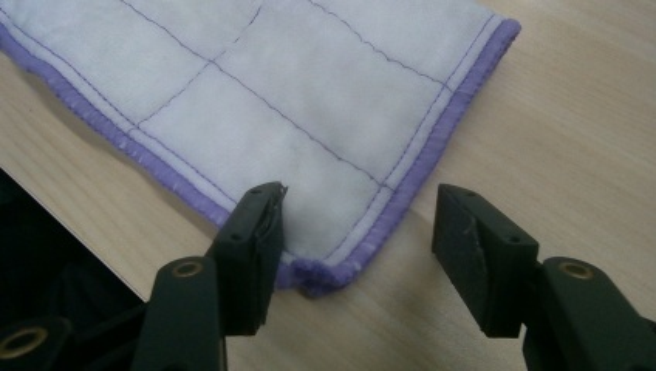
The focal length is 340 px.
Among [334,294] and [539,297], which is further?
[334,294]

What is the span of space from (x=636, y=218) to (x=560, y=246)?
1.18 inches

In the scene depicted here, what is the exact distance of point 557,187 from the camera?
11.8 centimetres

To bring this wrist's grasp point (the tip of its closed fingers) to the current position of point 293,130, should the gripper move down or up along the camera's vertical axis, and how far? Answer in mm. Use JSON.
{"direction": "up", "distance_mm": 29}

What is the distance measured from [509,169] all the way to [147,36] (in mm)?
155

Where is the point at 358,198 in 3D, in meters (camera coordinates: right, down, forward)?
(0.011, 0.004, 0.117)

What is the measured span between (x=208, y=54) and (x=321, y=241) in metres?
0.092

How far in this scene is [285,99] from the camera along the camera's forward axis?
131mm

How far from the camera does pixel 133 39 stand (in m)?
0.141

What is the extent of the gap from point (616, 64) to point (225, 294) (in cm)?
17.3

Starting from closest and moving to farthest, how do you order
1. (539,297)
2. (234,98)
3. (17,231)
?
(539,297), (234,98), (17,231)

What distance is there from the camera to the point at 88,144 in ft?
0.410

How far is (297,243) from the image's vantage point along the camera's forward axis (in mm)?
111

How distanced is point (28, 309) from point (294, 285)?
176 mm

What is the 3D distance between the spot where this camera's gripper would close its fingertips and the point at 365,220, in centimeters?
0.6

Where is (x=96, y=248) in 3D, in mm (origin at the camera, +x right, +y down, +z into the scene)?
(-77, 20, 111)

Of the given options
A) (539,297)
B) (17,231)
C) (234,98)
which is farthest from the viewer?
(17,231)

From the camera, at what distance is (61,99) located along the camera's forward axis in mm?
131

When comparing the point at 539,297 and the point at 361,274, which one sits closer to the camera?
the point at 539,297

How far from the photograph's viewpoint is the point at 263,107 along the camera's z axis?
0.427 ft

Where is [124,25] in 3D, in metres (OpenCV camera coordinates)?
(-0.087, -0.070, 0.143)

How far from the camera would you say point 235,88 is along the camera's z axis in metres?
0.134

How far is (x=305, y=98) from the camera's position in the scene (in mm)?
131

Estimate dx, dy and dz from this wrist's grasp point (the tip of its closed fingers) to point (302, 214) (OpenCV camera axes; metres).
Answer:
(-0.017, 0.001, 0.002)

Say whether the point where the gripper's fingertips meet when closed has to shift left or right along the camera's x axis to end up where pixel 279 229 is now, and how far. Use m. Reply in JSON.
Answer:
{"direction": "left", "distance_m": 0.022}

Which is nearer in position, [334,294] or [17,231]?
[334,294]
